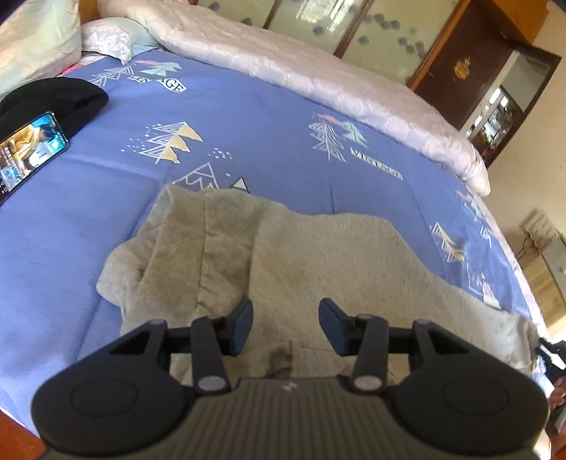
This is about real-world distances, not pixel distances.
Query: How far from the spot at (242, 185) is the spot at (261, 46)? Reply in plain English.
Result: Around 94.9 cm, point to point.
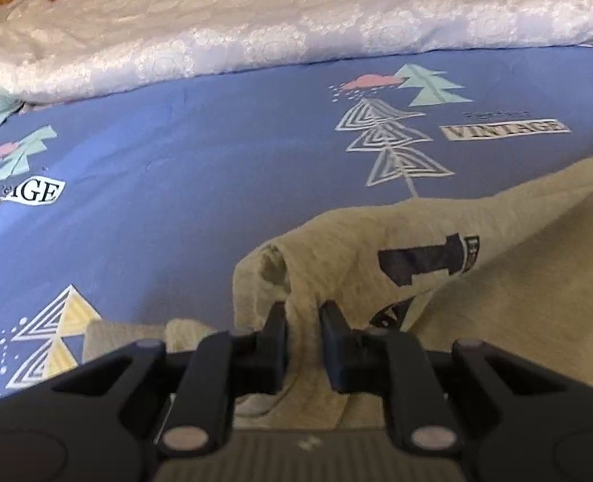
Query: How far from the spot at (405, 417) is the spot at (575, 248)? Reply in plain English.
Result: Around 24.7 cm, point to point.
